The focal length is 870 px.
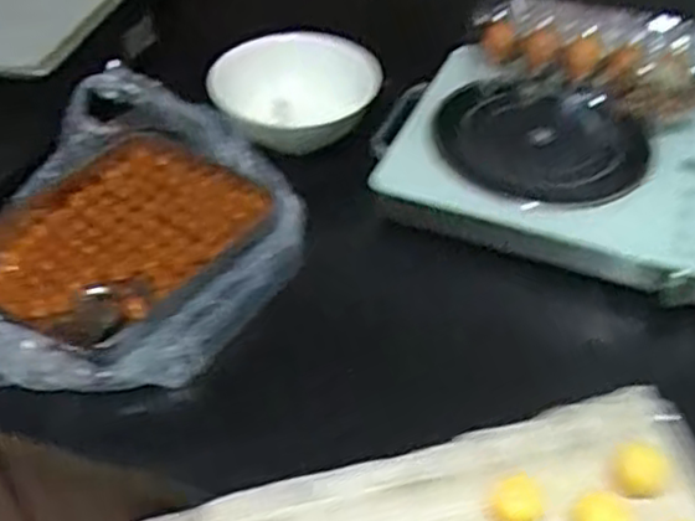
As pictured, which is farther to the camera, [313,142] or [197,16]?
[197,16]

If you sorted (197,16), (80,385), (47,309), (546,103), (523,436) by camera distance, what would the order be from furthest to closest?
(197,16) → (546,103) → (47,309) → (80,385) → (523,436)

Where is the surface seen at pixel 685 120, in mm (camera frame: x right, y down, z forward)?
(362, -150, 907)

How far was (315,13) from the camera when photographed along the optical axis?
1.257 meters

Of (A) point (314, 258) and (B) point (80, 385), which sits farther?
(A) point (314, 258)

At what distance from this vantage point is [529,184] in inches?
35.45

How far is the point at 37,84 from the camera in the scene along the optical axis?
32.81 inches

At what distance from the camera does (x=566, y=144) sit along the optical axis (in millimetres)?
886

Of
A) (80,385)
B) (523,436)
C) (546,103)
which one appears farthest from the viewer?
(546,103)

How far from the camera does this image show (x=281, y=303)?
2.552ft

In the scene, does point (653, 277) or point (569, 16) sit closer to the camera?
point (653, 277)

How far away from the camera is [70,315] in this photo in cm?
79.6

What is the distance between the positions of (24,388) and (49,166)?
24.1cm

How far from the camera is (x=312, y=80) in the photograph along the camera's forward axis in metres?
0.998

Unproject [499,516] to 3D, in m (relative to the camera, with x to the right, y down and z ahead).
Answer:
(0.083, 0.140, 0.466)

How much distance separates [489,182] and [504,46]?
0.479 feet

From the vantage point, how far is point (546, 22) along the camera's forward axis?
0.884 m

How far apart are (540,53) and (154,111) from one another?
0.401 metres

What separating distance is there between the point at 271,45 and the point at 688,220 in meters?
0.498

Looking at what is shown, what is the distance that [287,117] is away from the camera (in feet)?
3.295

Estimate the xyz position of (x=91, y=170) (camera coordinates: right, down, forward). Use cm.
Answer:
(-26.0, -9.2, 90.4)

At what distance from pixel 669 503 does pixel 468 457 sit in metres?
0.113

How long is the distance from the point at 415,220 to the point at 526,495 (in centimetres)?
38.8
